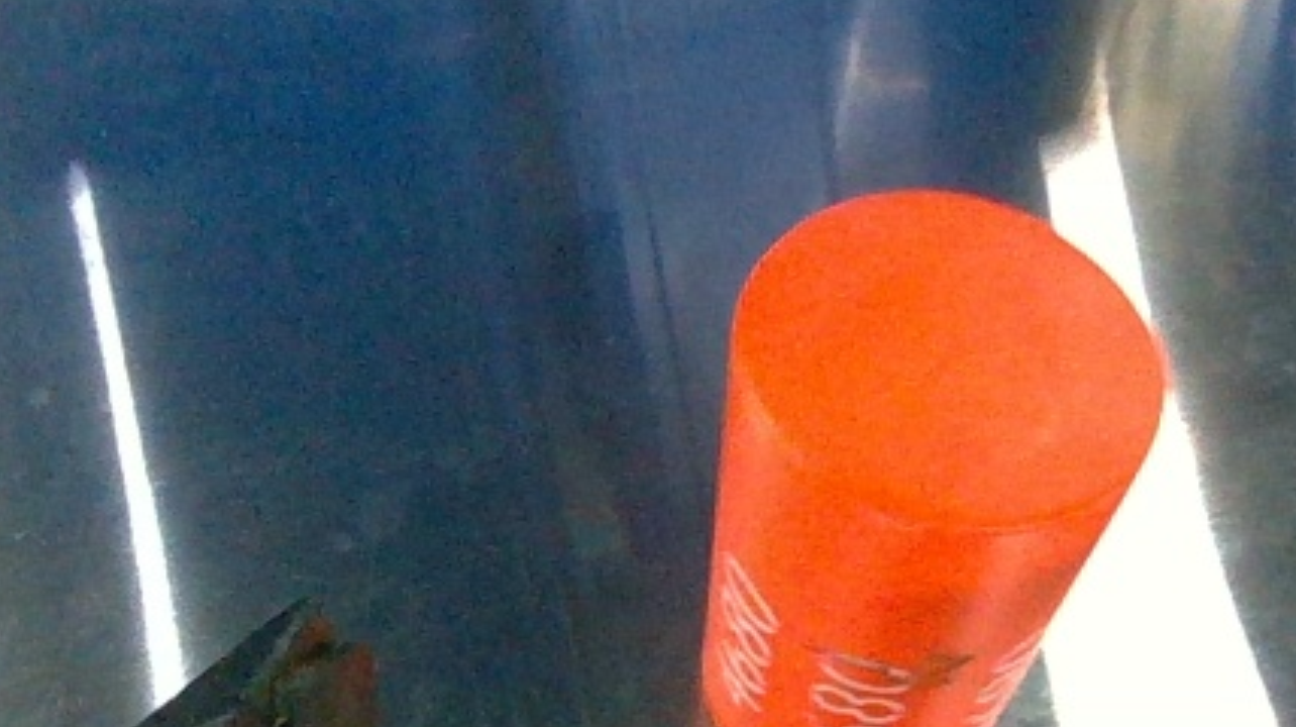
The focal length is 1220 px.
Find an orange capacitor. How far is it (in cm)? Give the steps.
Location: (925, 498)
Opposite edges: (725, 402), (1063, 592)
Size in pixels = sqrt((1063 - 725)^2 + (592 - 402)^2) = 388 px
Physical size ≈ 4.2 cm
Distance from the camera = focal length * physical size / size in pixels = 1220 * 4.2 / 388 = 13.2 cm
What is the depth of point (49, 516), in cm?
21.0
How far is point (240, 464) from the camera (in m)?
0.219
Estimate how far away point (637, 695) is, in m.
0.193
